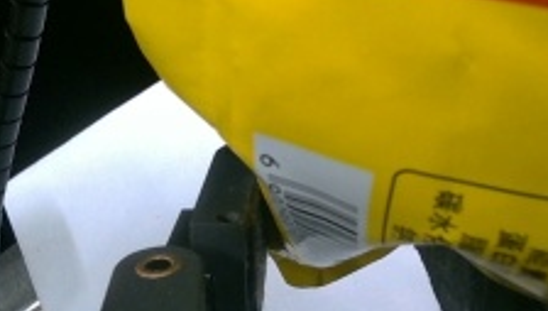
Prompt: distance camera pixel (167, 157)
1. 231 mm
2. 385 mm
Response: 2.

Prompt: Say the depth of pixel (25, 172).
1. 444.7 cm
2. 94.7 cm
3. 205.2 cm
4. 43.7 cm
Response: 4.

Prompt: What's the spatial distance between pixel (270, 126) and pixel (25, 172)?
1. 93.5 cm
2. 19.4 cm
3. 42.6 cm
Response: 3.

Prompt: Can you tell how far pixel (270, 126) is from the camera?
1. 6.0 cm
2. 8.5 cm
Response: 1.

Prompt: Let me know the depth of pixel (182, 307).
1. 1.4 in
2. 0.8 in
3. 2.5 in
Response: 3.

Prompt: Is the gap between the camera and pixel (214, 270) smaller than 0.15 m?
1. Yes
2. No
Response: 1.

